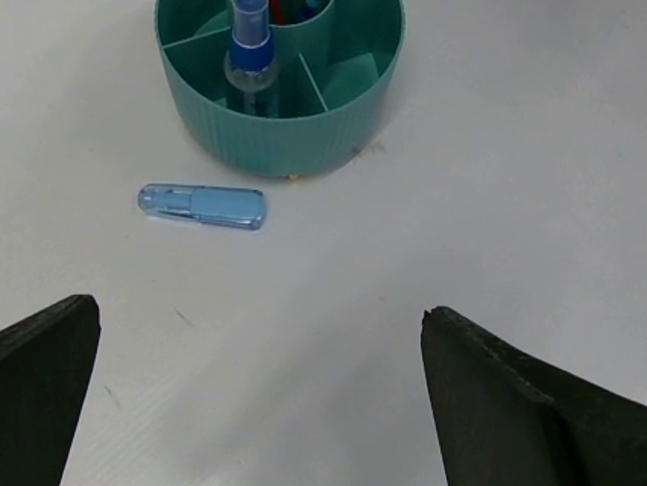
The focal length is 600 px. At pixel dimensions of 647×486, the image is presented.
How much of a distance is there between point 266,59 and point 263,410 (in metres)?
0.21

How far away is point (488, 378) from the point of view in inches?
4.07

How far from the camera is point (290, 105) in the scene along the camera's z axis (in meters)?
0.38

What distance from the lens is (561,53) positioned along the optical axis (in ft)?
1.57

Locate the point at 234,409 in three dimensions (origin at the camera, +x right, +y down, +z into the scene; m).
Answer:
(-0.055, 0.102, 0.363)

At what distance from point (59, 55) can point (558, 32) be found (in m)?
0.39

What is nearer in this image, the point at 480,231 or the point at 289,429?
the point at 289,429

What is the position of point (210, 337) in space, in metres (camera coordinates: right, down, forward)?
(-0.072, 0.061, 0.377)

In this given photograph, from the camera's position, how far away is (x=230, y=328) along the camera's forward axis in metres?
0.38

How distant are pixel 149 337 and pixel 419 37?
1.003ft

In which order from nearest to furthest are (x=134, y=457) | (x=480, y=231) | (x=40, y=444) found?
1. (x=40, y=444)
2. (x=134, y=457)
3. (x=480, y=231)

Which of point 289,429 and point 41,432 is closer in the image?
point 41,432

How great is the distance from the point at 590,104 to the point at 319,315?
0.27m

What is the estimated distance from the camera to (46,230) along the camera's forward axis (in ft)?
1.28

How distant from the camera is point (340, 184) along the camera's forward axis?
0.42 meters

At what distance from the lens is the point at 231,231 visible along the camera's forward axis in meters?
0.40

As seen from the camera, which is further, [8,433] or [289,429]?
[289,429]

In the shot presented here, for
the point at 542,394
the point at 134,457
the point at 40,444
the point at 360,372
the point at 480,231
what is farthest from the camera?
the point at 480,231

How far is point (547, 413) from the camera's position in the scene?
0.08m

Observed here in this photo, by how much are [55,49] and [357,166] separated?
24.7cm

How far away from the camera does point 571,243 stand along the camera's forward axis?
42.2 centimetres

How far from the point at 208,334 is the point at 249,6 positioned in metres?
0.20

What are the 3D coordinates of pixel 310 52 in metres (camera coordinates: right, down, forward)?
(-0.008, -0.111, 0.348)
